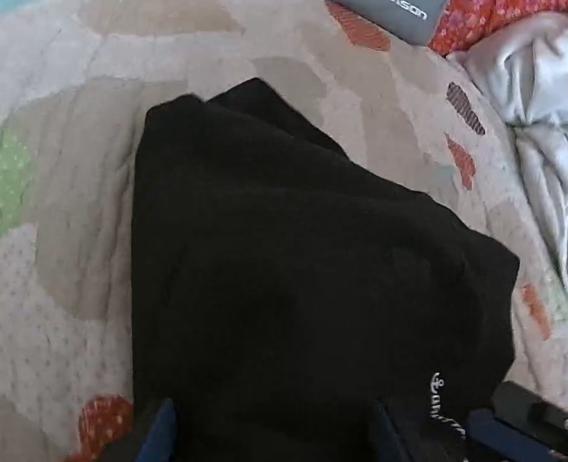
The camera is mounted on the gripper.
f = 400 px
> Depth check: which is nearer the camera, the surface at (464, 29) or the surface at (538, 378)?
surface at (538, 378)
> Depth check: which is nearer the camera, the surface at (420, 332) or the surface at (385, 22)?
surface at (420, 332)
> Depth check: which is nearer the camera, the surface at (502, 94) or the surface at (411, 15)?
surface at (411, 15)
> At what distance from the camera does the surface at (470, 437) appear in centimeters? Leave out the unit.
14.4
